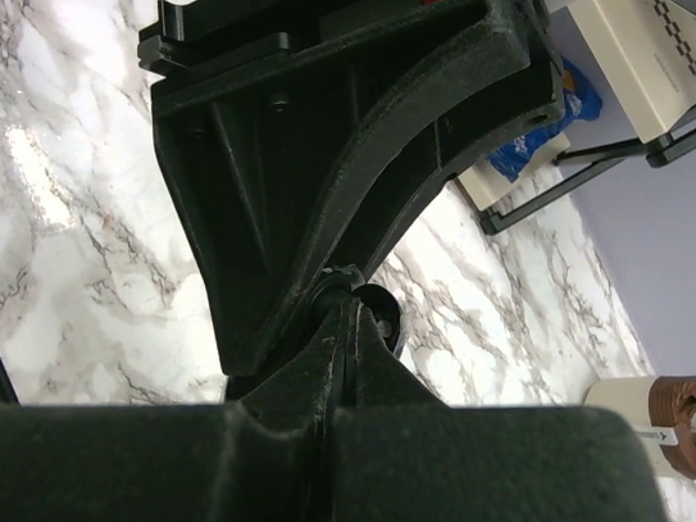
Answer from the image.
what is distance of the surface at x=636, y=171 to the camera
It's about 669 mm away.
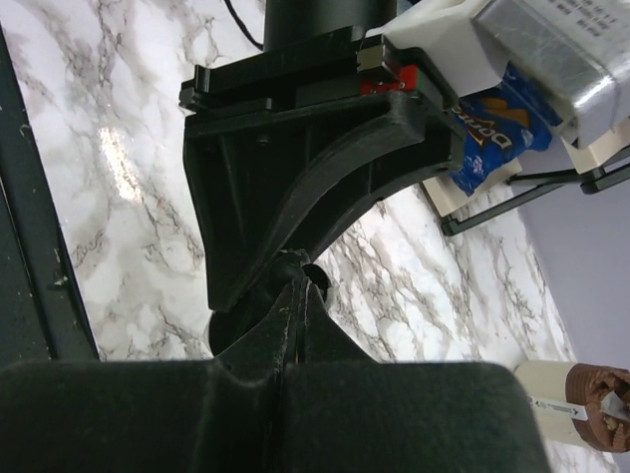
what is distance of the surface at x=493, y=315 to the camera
It's about 620 mm away.
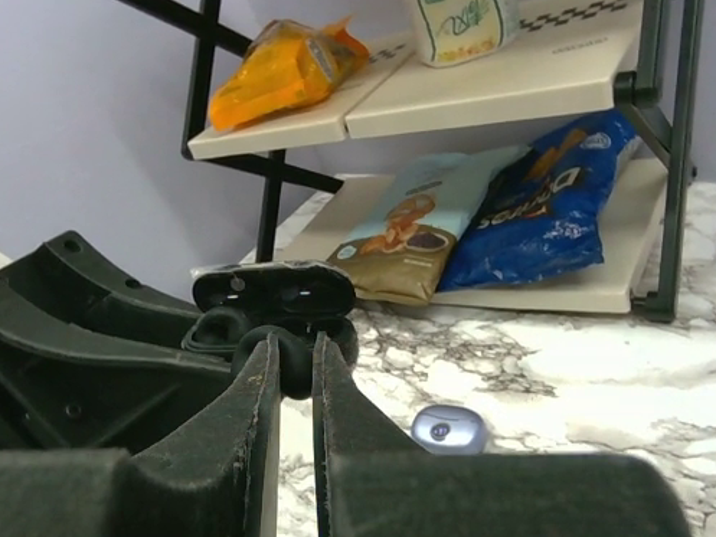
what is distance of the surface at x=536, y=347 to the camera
It's about 538 mm away.
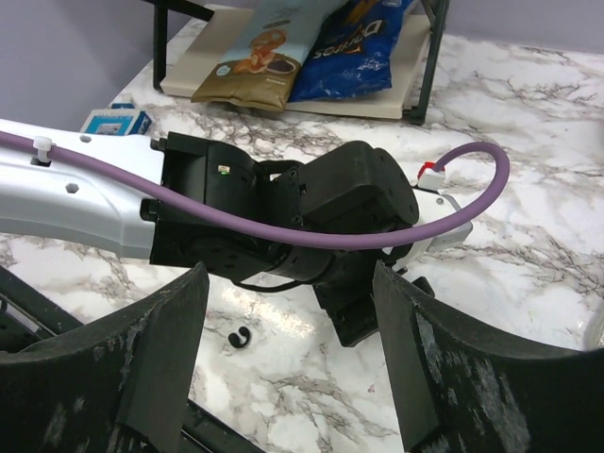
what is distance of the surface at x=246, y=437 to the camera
It's about 399 mm away.
